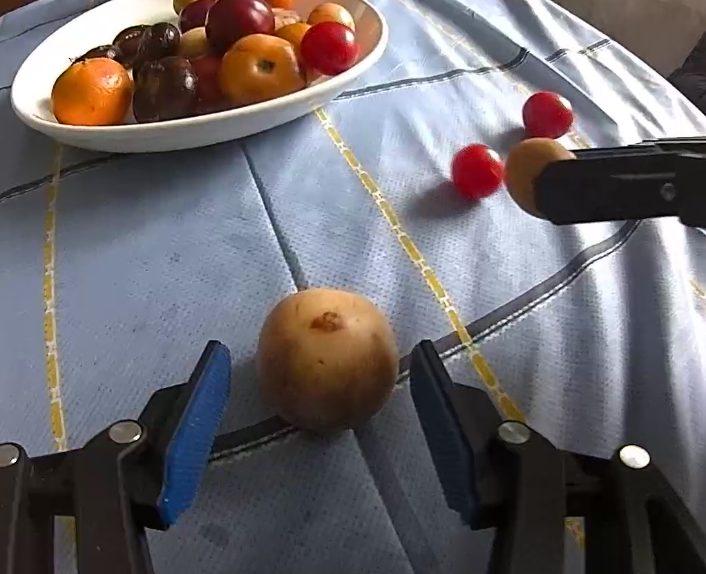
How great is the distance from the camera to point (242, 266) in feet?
0.555

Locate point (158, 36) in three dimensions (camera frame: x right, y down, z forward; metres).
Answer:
(-0.112, -0.144, 0.196)

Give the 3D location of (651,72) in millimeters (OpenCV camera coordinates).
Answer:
(303, -199, 305)

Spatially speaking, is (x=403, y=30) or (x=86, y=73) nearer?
(x=86, y=73)

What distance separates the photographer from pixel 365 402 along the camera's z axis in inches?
4.69

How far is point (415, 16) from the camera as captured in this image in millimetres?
333

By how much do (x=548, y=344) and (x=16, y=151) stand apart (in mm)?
315

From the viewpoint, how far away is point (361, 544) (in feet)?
0.377

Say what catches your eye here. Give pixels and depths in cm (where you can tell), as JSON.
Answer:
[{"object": "white oval bowl", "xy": [45, 119]}, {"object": "small brown-orange fruit", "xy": [527, 171]}, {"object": "tan round fruit", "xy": [327, 368], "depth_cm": 11.5}]

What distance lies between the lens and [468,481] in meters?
0.075

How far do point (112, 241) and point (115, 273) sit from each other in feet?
0.062

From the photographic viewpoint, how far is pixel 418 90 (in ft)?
0.840

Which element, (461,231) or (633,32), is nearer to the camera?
(461,231)

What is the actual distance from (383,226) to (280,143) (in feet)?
0.246

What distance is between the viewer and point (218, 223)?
18.0 cm

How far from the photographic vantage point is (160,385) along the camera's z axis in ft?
0.457

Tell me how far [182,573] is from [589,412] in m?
0.154

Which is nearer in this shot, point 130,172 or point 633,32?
point 130,172
